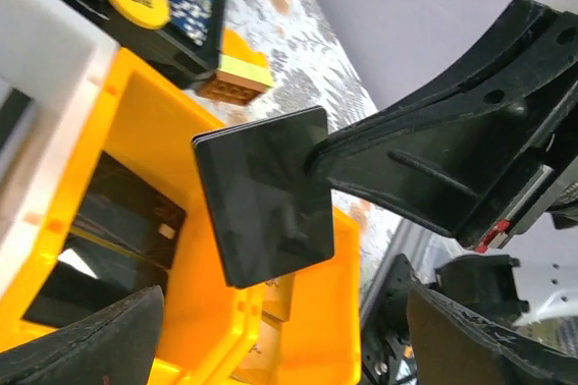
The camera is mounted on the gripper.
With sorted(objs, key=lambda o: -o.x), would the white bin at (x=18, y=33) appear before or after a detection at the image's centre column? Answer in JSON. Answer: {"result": "after"}
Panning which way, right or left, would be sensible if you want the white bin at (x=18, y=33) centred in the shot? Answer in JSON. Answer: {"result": "left"}
